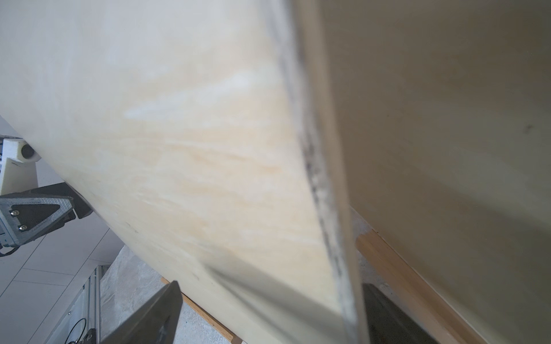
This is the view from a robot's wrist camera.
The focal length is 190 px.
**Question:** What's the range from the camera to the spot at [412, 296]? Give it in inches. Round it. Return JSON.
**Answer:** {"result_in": 6}

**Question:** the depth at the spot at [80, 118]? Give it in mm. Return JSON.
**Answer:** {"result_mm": 83}

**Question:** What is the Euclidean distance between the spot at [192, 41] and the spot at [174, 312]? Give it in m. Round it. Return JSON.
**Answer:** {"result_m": 0.09}

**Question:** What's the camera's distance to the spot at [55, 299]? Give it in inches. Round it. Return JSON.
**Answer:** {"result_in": 25}

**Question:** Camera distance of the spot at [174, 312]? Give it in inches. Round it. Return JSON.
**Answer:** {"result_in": 3}

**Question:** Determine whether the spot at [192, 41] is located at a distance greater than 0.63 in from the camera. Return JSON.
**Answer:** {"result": true}

